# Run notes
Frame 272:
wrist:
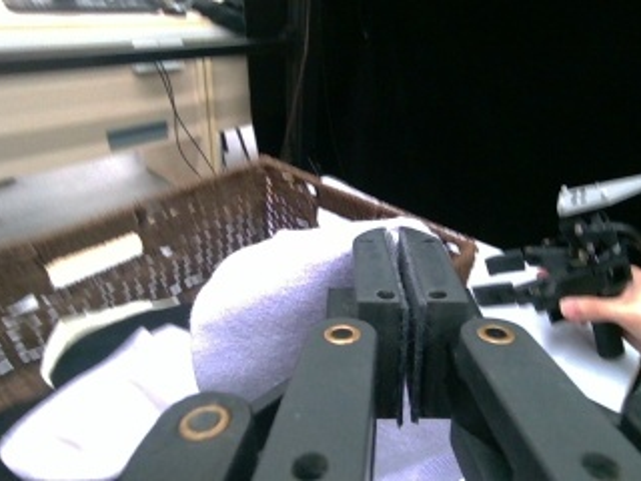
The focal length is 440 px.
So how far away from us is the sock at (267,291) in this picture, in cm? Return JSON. {"estimate_cm": 12.5}
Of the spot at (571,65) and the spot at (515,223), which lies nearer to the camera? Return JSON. {"estimate": "spot at (571,65)"}
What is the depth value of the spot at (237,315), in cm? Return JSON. {"estimate_cm": 12.8}
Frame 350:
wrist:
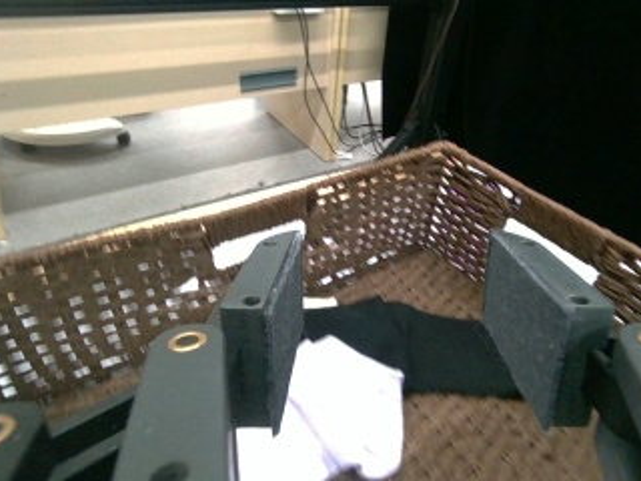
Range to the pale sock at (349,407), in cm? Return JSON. {"estimate_cm": 28.1}
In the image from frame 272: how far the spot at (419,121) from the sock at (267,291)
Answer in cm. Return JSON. {"estimate_cm": 145.0}
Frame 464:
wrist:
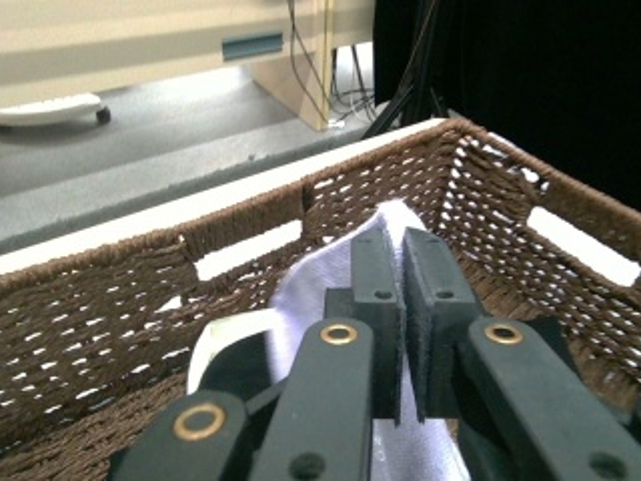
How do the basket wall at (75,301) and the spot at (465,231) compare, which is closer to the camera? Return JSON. {"estimate": "basket wall at (75,301)"}
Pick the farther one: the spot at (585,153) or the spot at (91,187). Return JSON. {"estimate": "spot at (91,187)"}
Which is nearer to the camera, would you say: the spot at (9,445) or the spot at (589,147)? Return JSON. {"estimate": "spot at (9,445)"}
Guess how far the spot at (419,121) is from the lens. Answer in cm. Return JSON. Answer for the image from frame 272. {"estimate_cm": 146.6}
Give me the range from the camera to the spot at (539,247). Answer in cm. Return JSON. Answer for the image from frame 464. {"estimate_cm": 31.9}
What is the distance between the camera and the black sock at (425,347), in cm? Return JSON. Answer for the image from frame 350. {"estimate_cm": 34.2}
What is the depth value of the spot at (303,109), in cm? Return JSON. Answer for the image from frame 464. {"estimate_cm": 184.8}
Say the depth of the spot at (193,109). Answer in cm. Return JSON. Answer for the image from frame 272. {"estimate_cm": 169.5}
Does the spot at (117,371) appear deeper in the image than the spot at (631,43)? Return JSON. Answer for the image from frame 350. {"estimate": false}
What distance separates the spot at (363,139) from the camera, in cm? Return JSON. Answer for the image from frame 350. {"estimate_cm": 197.5}
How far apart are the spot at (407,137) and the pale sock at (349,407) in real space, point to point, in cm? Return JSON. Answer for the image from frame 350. {"estimate_cm": 145.8}
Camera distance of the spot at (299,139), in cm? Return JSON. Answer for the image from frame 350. {"estimate_cm": 203.0}
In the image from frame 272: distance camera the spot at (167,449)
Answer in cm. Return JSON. {"estimate_cm": 5.3}
